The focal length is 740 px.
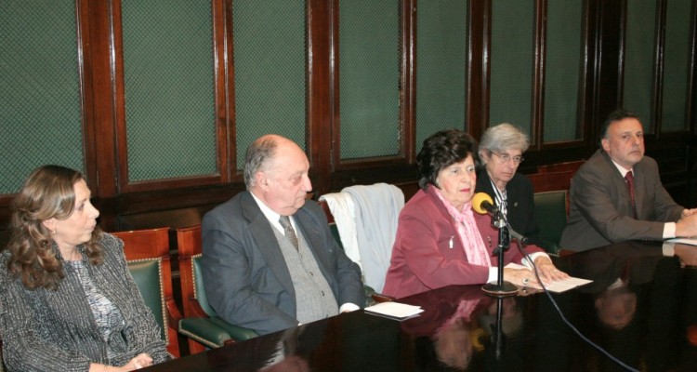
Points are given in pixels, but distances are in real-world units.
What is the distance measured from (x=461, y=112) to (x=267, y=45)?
1.73 meters

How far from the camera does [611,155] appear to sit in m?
4.20

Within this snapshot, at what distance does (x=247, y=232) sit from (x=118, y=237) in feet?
1.58

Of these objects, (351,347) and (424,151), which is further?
(424,151)

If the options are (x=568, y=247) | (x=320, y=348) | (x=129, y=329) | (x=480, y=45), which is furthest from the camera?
(x=480, y=45)

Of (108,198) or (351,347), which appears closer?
(351,347)

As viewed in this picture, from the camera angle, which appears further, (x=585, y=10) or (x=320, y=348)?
(x=585, y=10)

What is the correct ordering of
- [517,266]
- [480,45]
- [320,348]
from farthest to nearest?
1. [480,45]
2. [517,266]
3. [320,348]

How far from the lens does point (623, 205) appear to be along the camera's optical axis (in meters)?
4.15

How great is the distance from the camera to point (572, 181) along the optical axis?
424 cm

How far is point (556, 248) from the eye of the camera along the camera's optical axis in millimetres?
4121

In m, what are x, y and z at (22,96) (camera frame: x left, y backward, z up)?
(1.39, -3.15, 0.38)

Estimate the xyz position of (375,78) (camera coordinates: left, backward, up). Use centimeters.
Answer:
(-17, -461, 67)

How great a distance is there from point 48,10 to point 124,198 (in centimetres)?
90

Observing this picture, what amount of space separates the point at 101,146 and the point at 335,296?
1.28 m

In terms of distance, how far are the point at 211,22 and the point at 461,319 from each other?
7.02ft

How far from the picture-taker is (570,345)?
2129 mm

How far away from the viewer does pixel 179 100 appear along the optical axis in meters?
3.67

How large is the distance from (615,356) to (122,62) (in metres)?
2.48

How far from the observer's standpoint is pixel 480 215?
3342 mm

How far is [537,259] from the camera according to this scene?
3102 millimetres

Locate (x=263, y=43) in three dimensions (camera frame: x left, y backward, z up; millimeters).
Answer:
(459, -3977, 770)

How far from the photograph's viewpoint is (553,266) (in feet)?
9.98
